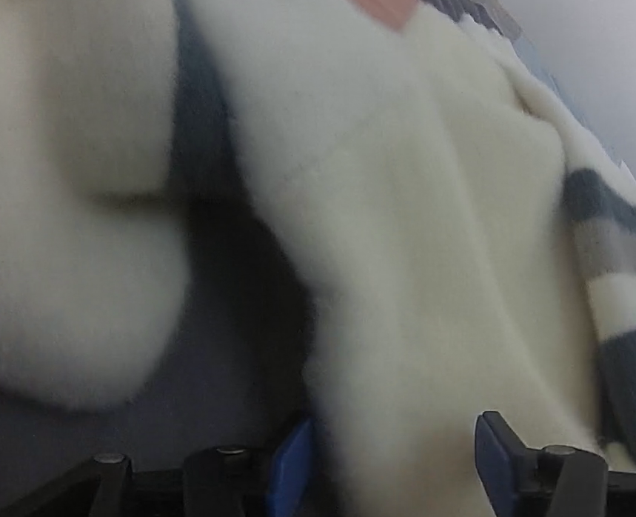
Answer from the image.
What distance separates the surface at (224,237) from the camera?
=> It's about 21.5 cm away.
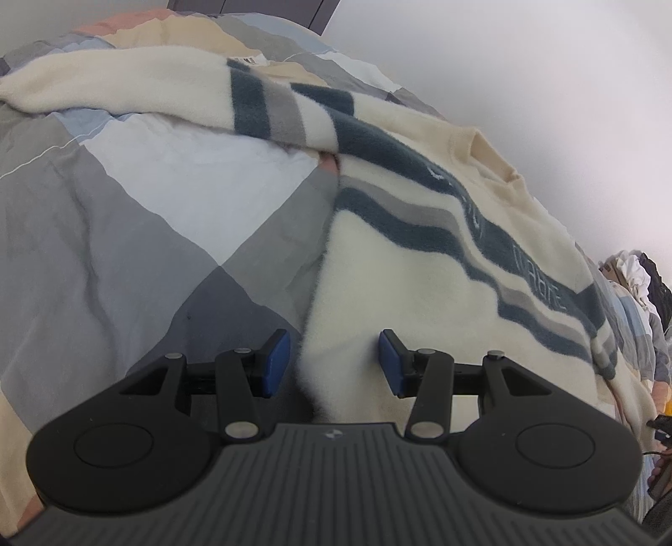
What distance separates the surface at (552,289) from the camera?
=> It's about 41.3 cm away.
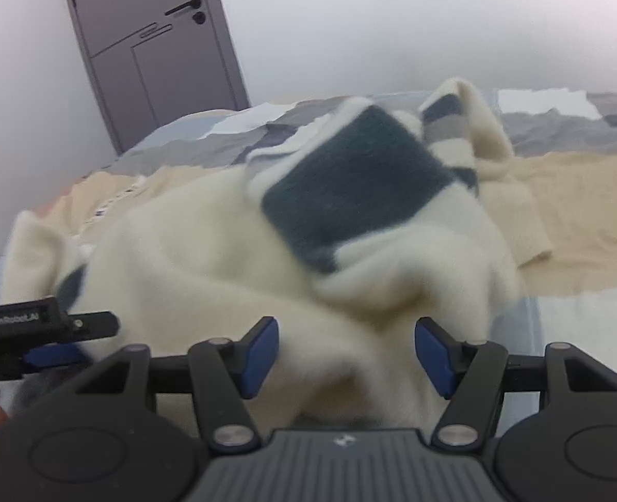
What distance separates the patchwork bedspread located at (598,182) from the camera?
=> It's about 41.2 cm away.
